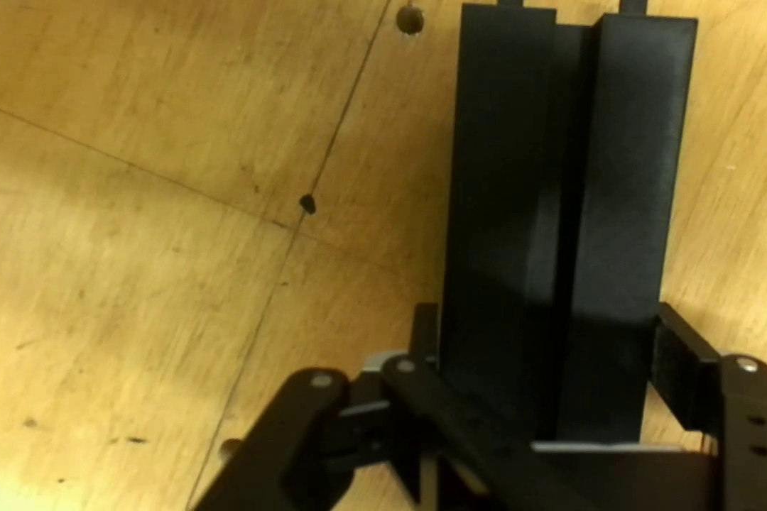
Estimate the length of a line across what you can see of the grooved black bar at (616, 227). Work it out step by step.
Actual span ≈ 2.4 cm
Opposite edges: (581, 224), (667, 232)
Span in the image = √((667 − 581)² + (232 − 224)²) = 86 px
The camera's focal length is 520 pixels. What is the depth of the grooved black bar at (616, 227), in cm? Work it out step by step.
Distance = focal length × actual span / span in the image = 520 × 2.4 / 86 = 14.5 cm
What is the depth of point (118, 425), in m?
0.18
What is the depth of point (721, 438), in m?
0.09
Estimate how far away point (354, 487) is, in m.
0.18
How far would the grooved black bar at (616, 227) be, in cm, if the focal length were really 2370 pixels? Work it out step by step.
Distance = focal length × actual span / span in the image = 2370 × 2.4 / 86 = 66.1 cm
